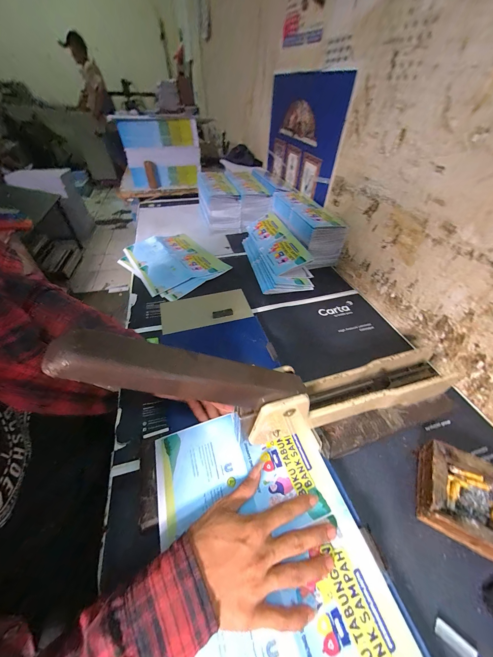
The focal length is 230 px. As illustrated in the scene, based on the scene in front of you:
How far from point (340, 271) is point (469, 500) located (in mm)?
588

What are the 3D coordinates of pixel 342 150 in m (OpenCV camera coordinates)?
(0.273, -0.508, 0.656)

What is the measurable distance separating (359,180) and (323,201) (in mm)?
192

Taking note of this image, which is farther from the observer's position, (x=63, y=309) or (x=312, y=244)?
(x=312, y=244)

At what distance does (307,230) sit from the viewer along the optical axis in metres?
0.65

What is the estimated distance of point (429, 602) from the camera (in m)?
0.25

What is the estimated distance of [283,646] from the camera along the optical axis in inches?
8.27

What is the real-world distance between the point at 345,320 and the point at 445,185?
303 millimetres

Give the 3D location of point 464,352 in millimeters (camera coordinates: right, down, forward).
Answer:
(406, 44, 429)

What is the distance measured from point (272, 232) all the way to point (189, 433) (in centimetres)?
65.0

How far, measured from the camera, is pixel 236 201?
2.735 ft

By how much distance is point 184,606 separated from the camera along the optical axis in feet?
0.64

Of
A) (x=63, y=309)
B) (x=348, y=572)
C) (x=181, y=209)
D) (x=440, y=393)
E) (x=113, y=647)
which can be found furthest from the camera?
(x=181, y=209)

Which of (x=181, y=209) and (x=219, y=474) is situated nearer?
(x=219, y=474)

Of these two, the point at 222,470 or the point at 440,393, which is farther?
the point at 440,393

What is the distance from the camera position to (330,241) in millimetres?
665

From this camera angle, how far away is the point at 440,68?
1.348 feet

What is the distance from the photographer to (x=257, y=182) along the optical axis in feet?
3.07

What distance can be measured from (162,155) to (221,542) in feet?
4.58

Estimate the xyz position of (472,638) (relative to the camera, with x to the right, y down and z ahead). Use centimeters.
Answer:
(22.7, 31.2, 23.2)

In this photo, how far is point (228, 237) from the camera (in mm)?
893

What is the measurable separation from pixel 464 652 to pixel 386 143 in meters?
0.80

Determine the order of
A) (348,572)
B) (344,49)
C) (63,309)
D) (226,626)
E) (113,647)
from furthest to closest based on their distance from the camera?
1. (344,49)
2. (63,309)
3. (348,572)
4. (226,626)
5. (113,647)
